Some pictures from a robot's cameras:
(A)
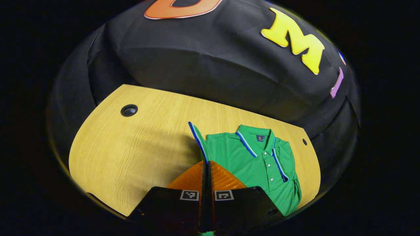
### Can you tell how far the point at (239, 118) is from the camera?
35.6 cm

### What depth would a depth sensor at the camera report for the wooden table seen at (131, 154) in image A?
15.5 cm

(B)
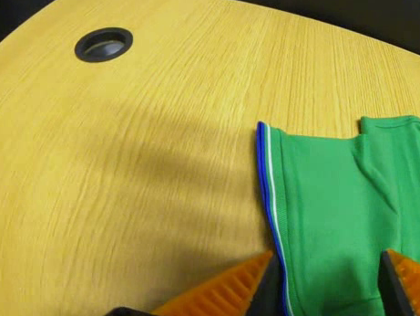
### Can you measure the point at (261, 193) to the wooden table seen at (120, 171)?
8.2 cm

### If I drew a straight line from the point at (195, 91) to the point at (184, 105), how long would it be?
1.7 cm

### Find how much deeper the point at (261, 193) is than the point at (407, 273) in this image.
6.2 cm

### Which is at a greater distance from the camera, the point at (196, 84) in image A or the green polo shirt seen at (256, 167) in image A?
the point at (196, 84) in image A

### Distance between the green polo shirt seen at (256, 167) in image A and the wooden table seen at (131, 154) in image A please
29.0 cm

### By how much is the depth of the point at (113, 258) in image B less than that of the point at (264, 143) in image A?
16.6 cm

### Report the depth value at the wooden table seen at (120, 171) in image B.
16.3 cm

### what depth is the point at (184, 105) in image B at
19.5 cm

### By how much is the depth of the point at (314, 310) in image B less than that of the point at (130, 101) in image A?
13.2 cm

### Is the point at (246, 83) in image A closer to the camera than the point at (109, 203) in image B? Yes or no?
no

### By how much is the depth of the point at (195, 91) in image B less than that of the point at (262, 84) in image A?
11.5 cm

